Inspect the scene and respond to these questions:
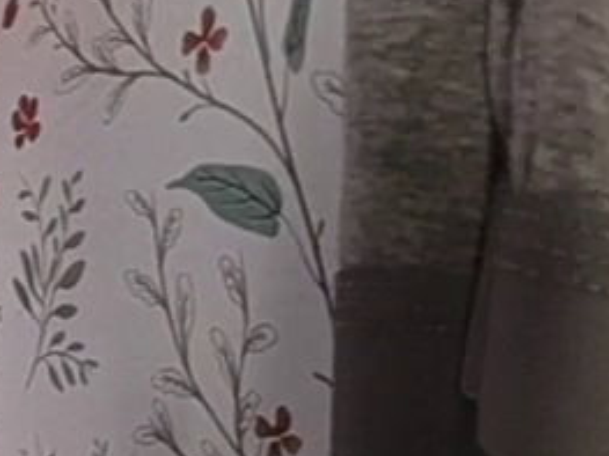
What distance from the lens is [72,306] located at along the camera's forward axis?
206 millimetres

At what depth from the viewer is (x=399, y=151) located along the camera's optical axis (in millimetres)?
117

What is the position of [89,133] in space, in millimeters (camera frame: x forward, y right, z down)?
(202, -57, -24)

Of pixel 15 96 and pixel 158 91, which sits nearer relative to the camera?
pixel 158 91

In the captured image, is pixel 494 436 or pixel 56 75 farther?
pixel 56 75

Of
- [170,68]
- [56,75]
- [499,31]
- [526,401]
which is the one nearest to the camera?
[526,401]

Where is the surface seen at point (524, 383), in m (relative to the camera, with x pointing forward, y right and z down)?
(0.087, 0.025, 0.018)

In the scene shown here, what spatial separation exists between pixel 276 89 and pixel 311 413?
0.065 meters

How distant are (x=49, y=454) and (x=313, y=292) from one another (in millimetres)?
113

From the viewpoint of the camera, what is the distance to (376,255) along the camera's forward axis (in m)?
0.118

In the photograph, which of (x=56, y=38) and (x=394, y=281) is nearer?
(x=394, y=281)

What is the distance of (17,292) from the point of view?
0.743 feet

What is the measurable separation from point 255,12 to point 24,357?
0.415 feet

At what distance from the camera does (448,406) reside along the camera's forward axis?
11.2 cm

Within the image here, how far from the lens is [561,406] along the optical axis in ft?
0.274

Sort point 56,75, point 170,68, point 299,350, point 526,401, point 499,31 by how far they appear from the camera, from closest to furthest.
point 526,401
point 499,31
point 299,350
point 170,68
point 56,75

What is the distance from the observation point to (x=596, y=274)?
0.082 m

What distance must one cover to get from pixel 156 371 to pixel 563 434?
0.392ft

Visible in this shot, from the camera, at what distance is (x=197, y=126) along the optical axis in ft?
0.572

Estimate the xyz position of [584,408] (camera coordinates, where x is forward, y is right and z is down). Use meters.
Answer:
(0.082, 0.030, 0.020)

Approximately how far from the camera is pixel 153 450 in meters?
0.185

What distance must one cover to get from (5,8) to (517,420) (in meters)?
0.212
